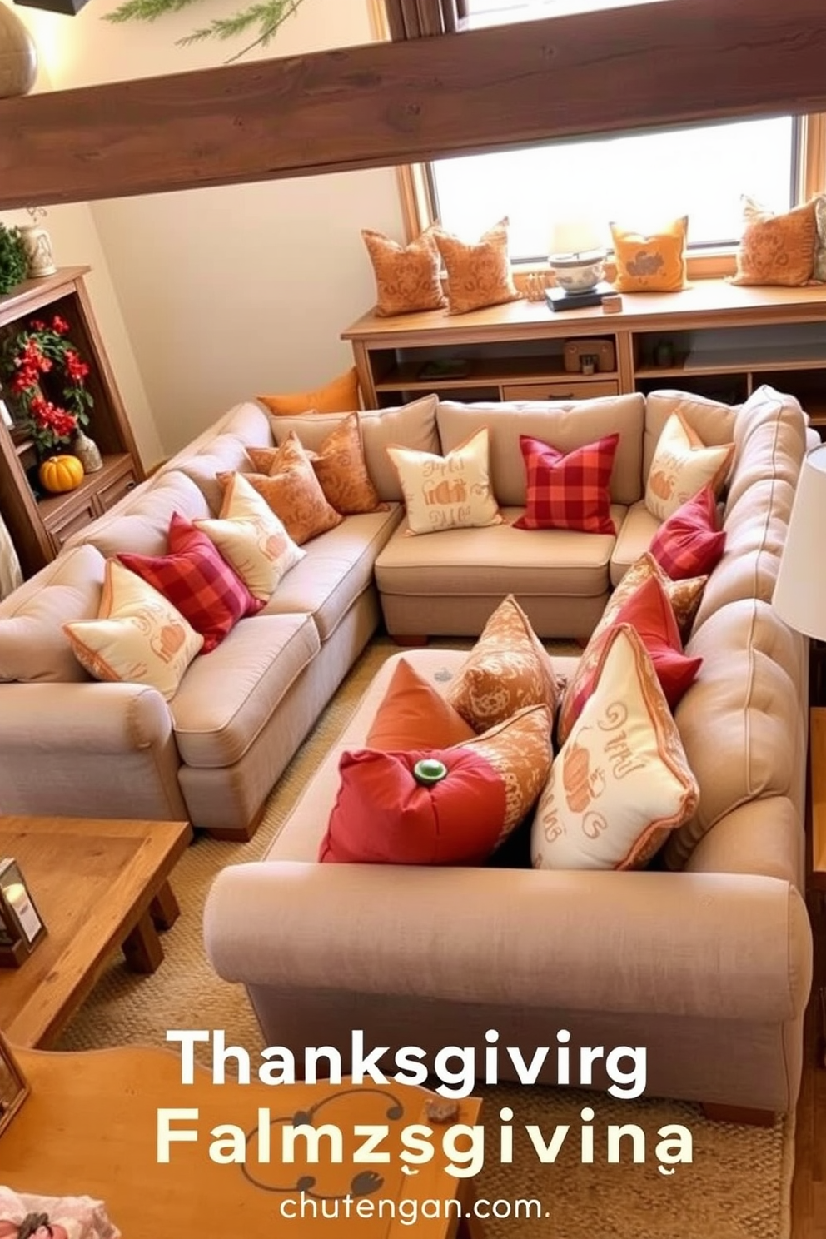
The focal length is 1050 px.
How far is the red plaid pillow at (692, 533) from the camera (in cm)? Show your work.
Edge pixels: (649, 551), (716, 500)
Real size: about 21.9 cm
Apparent size = sqrt((716 - 649)^2 + (551 - 500)^2) = 84 px
Depth = focal length * real size / apparent size = 1050 * 21.9 / 84 = 273.8 cm
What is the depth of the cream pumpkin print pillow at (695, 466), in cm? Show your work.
Edge pixels: (700, 439), (659, 521)
Real size: about 29.5 cm
Apparent size = sqrt((700 - 659)^2 + (521 - 439)^2) = 92 px
Depth = focal length * real size / apparent size = 1050 * 29.5 / 92 = 336.7 cm
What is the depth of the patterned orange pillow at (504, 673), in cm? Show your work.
Edge pixels: (511, 595), (550, 714)
Real size: about 27.8 cm
Apparent size = sqrt((550 - 511)^2 + (714 - 595)^2) = 125 px
Depth = focal length * real size / apparent size = 1050 * 27.8 / 125 = 233.5 cm
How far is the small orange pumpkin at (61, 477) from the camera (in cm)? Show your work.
Edge pixels: (38, 475), (84, 475)
Real size: about 19.8 cm
Apparent size = 84 - 38 = 46 px
Depth = focal length * real size / apparent size = 1050 * 19.8 / 46 = 452.0 cm
